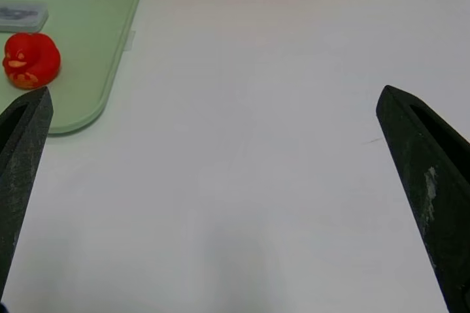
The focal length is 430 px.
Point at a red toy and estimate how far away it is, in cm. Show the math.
Location: (32, 54)
Endpoints: (2, 61), (60, 61)
Apparent span = 60 - 2 = 58 px
True span ≈ 4.3 cm
Depth = focal length * true span / apparent span = 430 * 4.3 / 58 = 31.9 cm
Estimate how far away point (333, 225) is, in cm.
25.1
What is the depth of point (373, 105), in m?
0.32
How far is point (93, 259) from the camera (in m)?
0.24
